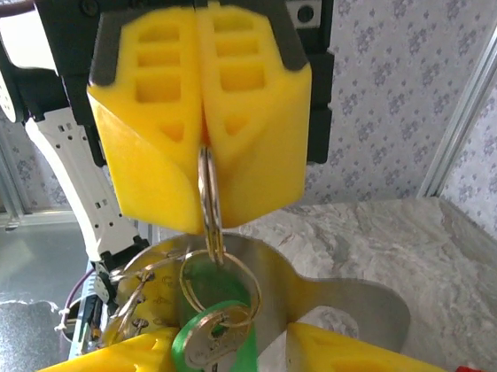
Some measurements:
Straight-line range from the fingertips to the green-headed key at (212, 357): 1 cm.
